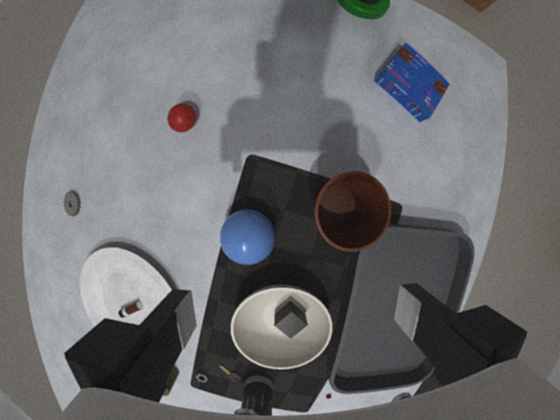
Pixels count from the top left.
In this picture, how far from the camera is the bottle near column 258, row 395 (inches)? Somewhere near 12in.
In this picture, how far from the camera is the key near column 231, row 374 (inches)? Somewhere near 14in.
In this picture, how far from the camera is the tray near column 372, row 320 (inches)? Somewhere near 14in.
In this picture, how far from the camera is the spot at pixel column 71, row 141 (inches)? Somewhere near 12in.
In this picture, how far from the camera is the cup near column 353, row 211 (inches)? Somewhere near 13in.
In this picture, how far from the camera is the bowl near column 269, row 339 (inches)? Somewhere near 13in.
